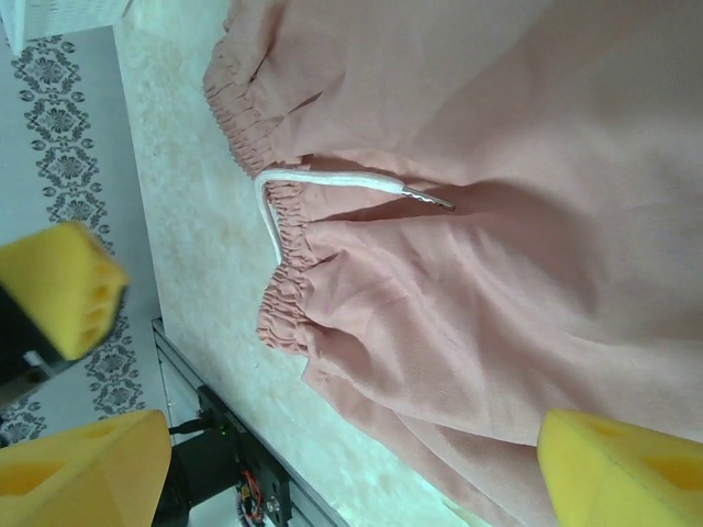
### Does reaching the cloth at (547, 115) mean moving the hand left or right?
right

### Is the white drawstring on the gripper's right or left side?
right

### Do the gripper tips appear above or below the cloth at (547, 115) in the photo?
below

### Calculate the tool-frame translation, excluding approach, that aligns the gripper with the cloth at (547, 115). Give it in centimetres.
5.8 centimetres right / 5.8 centimetres up

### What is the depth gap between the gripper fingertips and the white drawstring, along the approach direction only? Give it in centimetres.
roughly 9.3 centimetres

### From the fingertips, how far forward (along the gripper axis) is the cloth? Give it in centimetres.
roughly 6.6 centimetres

